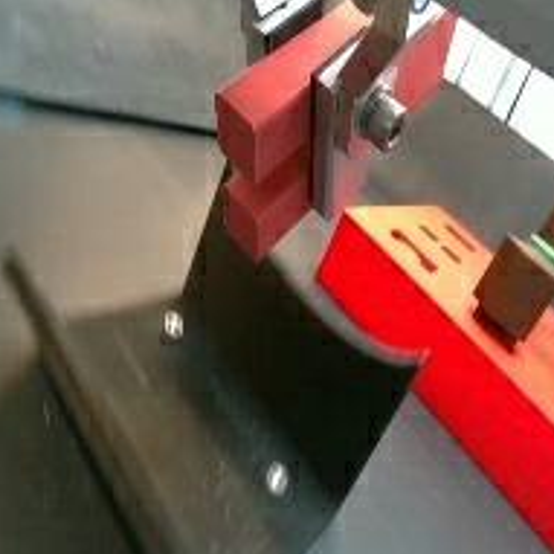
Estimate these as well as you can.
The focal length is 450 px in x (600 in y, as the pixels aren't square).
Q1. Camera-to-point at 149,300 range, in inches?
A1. 9.3 inches

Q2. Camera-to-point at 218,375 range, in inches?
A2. 8.8 inches

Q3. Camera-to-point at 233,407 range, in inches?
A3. 8.5 inches

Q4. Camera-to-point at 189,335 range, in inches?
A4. 9.2 inches

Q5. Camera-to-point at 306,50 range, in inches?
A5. 4.8 inches

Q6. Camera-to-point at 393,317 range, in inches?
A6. 12.9 inches

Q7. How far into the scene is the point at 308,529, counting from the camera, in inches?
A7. 7.5 inches

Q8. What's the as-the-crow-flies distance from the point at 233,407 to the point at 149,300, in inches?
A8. 2.5 inches

